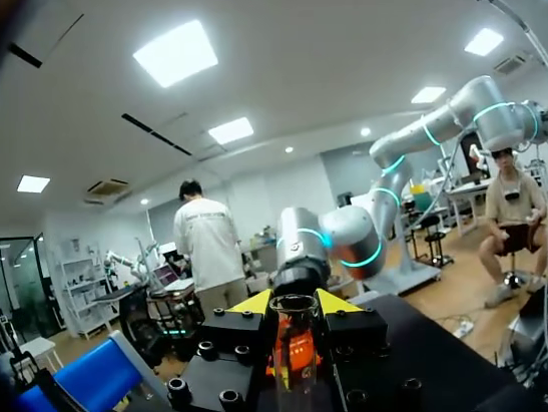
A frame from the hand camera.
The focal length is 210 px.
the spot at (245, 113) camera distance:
9ft
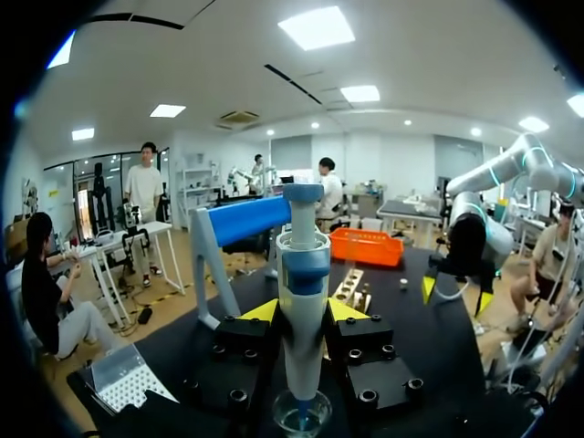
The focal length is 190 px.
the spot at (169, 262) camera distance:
8ft
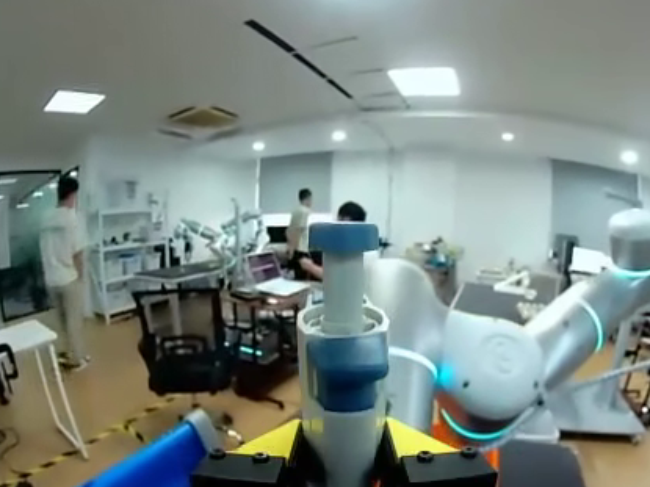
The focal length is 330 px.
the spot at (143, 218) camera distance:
15ft
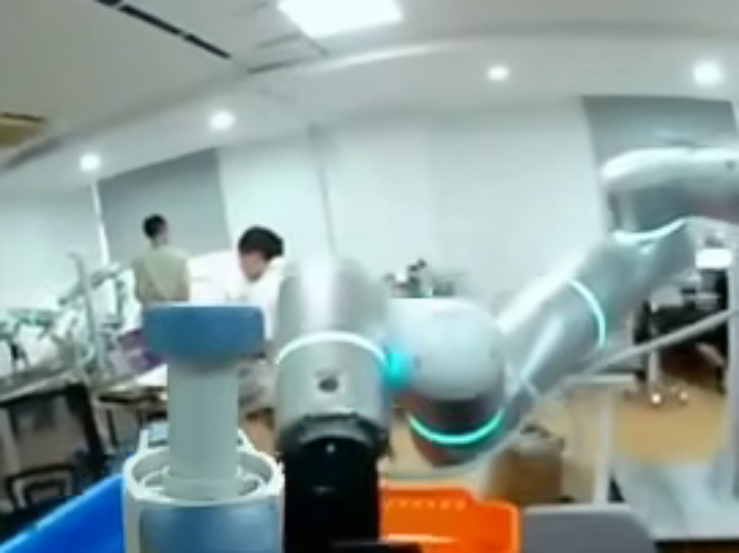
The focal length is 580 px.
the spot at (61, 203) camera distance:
19ft
